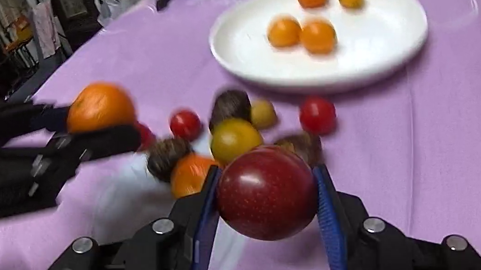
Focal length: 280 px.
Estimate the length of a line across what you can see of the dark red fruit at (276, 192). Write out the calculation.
Real size ≈ 3.7 cm
Edge pixels: (216, 192), (317, 192)
Size in pixels = 317 - 216 = 101 px
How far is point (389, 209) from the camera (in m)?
0.162
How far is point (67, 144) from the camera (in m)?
0.105
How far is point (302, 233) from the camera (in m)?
0.165
